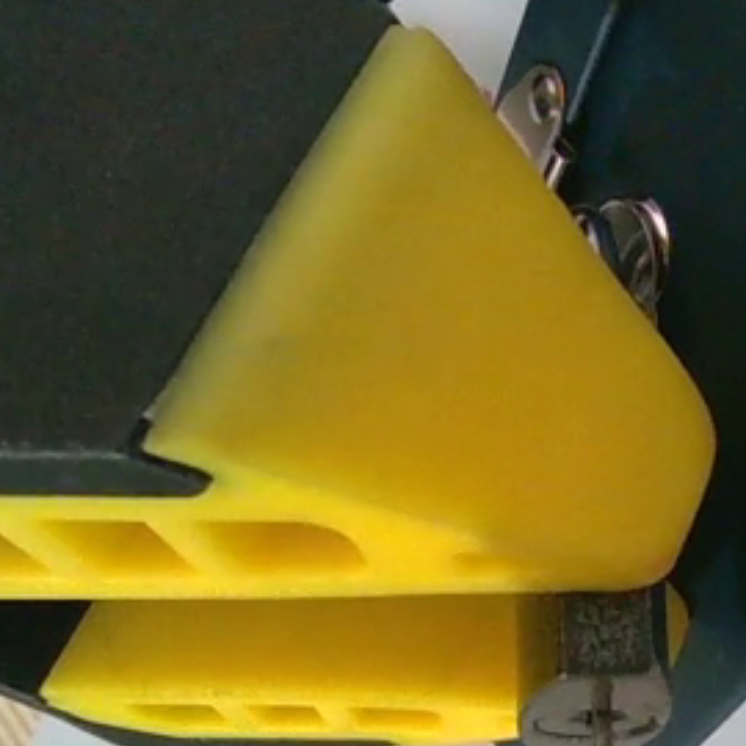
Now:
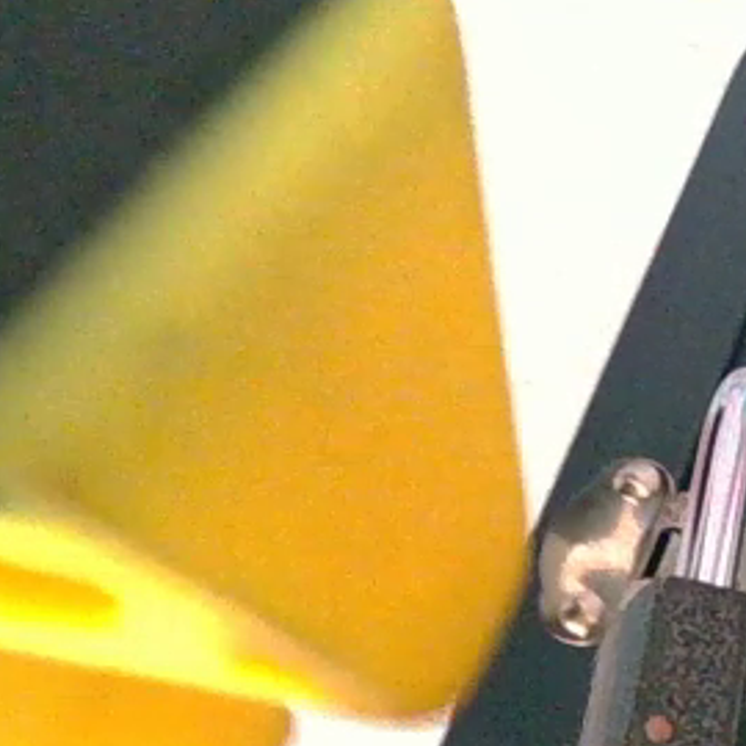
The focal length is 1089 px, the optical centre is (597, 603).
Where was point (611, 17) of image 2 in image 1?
out of view
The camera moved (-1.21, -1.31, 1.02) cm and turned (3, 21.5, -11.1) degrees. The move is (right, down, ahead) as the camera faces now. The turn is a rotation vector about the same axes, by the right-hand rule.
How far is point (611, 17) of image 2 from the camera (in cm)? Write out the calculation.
In image 1: out of view, so can't triangulate
Depth by eye ≈ 40.7 cm
